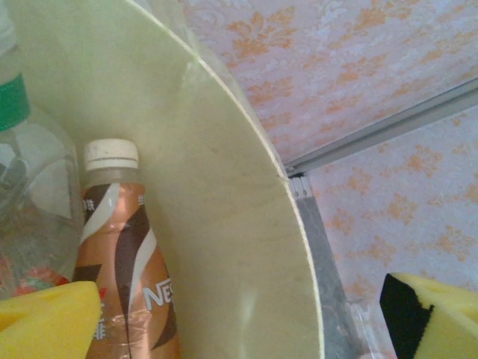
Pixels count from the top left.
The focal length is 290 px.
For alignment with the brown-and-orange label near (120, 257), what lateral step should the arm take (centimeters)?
left: 6.8 cm

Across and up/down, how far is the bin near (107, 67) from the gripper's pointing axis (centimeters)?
left: 6.7 cm, then up: 5.9 cm

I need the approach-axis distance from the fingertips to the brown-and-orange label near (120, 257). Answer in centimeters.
about 6.2 cm

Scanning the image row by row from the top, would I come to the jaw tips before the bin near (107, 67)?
no

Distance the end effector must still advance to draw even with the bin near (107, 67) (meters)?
about 0.085 m

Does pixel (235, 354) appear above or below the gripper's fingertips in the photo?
below

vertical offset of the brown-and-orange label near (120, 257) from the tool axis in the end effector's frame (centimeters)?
down: 4.1 cm

